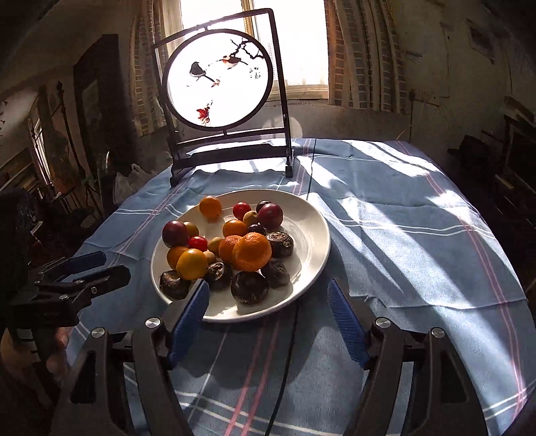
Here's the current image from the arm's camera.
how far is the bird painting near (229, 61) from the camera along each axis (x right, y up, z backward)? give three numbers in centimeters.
(-10.2, 43.1, -39.5)
